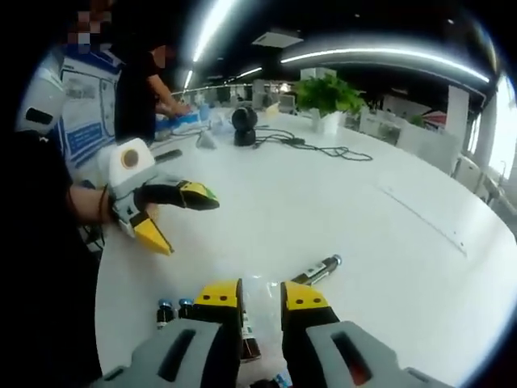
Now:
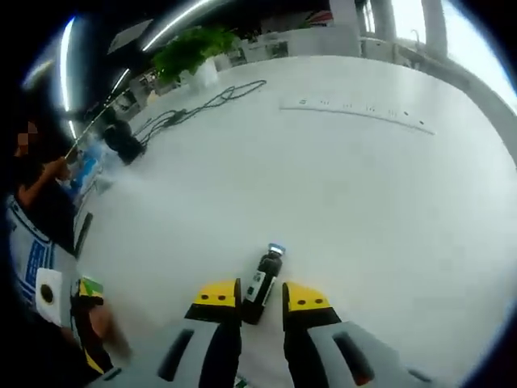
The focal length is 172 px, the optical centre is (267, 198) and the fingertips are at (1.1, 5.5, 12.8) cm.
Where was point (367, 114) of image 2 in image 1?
[431, 223]
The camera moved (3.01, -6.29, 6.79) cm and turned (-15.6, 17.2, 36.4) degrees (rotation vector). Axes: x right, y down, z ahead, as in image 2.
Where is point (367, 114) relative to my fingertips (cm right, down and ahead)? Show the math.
Match in image 1: (431, 223)
Lens distortion: too large to triangulate
Depth ~ 22.0 cm
Right of the camera ~ 16.2 cm
Down from the camera ~ -13.8 cm
From the fingertips = (right, down, depth) - fingertips = (16.2, -13.8, 22.0) - (1.1, 5.5, 12.8) = (15.1, -19.3, 9.2) cm
Between the fingers? no
